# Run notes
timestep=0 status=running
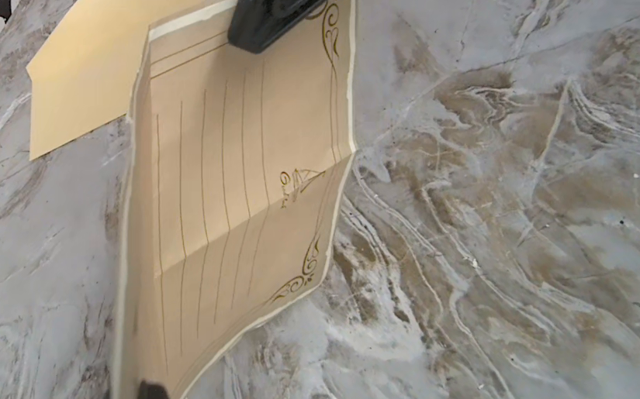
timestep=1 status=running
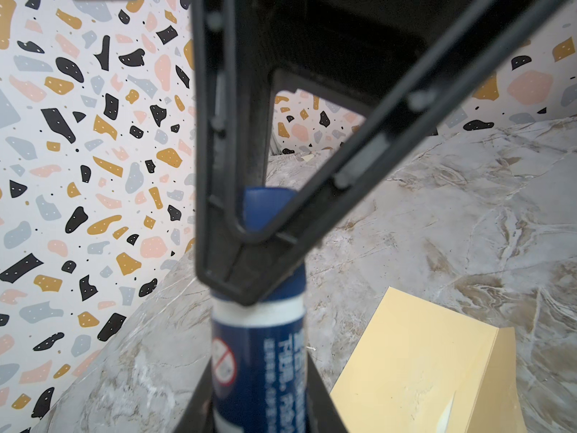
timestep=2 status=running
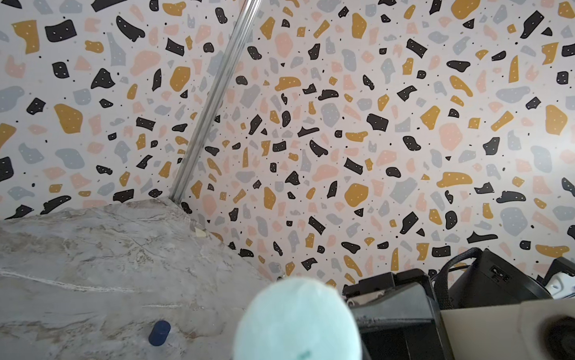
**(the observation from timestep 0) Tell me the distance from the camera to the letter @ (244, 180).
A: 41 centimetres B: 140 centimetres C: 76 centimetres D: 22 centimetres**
D

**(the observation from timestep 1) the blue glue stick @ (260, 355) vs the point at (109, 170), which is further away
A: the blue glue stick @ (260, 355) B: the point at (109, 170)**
B

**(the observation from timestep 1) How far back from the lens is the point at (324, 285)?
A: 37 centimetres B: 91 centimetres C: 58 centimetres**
A

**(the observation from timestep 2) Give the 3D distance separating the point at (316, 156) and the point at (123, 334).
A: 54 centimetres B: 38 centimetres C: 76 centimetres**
A

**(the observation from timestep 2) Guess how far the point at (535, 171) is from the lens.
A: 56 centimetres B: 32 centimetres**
A

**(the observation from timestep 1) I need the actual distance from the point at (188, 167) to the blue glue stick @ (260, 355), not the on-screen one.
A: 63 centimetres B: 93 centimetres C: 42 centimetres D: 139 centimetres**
A

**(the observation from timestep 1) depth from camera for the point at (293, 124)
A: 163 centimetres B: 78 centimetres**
B

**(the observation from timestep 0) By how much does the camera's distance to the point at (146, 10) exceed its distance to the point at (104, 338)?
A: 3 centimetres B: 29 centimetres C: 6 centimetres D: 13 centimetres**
D

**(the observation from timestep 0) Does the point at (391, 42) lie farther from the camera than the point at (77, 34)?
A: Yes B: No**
B

